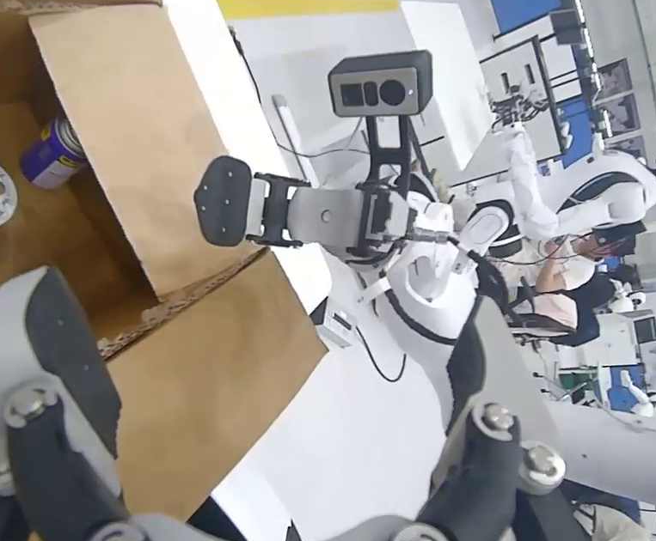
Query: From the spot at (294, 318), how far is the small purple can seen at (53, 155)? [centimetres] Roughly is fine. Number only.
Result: 26
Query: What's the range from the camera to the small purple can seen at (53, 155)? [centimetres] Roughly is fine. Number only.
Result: 31
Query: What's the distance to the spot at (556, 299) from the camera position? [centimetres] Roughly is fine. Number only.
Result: 269
